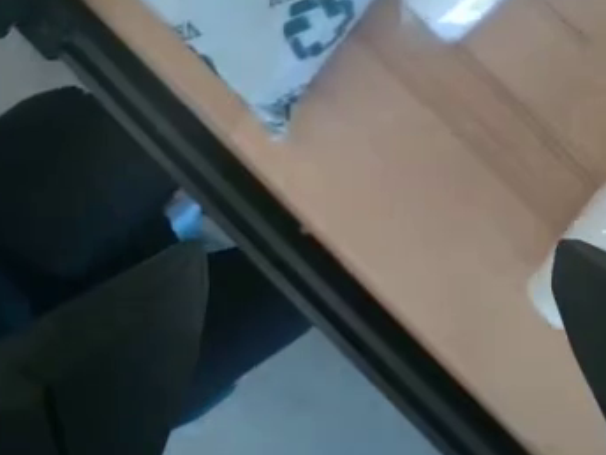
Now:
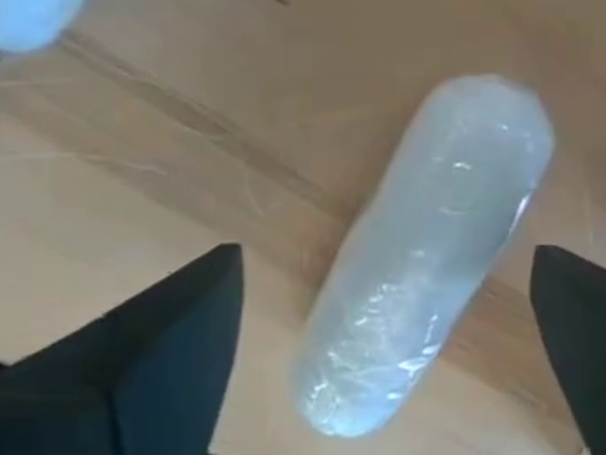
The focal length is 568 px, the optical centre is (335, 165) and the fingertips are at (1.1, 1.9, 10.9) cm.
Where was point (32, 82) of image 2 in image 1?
[424, 65]
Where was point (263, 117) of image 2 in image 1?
[557, 109]
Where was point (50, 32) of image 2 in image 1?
[459, 34]
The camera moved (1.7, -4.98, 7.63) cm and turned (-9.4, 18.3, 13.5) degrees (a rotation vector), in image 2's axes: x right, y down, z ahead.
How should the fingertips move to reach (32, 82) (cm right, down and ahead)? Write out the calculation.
Same point in image 1: (424, 65)
Lens distortion: small
Corrected for the turn = (424, 65) rotated by (9.4, -18.3, -13.5) degrees = (203, -33)
Parallax in x = 203 - 32 = 171 px
Pixels from centre = 203 - 335 = -132 px
Depth = (focal length * move right - pixels from centre * move ahead) / parallax = (568 * 1.7 - (-132) * 7.63) / 171 = (965.6 - (-1007.16)) / 171 = 1972.76 / 171 = 11.5 cm
Right of the camera = (x - centre x) * depth / focal length = (32 - 335) * 11.5 / 568 = -6.1 cm
Down from the camera = (y - centre y) * depth / focal length = (82 - 165) * 11.5 / 568 = -1.7 cm
From the fingertips = (right, down, depth) - fingertips = (-6.1, -1.7, 11.5) - (1.1, 1.9, 10.9) = (-7.2, -3.6, 0.6) cm
Between the fingers? no
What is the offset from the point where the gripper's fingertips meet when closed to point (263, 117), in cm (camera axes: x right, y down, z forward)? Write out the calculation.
Same point in image 1: (557, 109)
Lens distortion: small
Corrected for the turn = (557, 109) rotated by (9.4, -18.3, -13.5) degrees = (342, -9)
Parallax in y = -9 - 117 = -126 px
Pixels from centre = -9 - 165 = -174 px
Depth = (focal length * move down - pixels from centre * move ahead) / parallax = (568 * (-4.98) - (-174) * 7.63) / (-126) = (-2828.64 - (-1327.62)) / (-126) = -1501.02 / (-126) = 11.9 cm
Right of the camera = (x - centre x) * depth / focal length = (263 - 335) * 11.9 / 568 = -1.5 cm
Down from the camera = (y - centre y) * depth / focal length = (117 - 165) * 11.9 / 568 = -1.0 cm
From the fingertips = (right, down, depth) - fingertips = (-1.5, -1.0, 11.9) - (1.1, 1.9, 10.9) = (-2.6, -2.9, 1.0) cm
Between the fingers? no
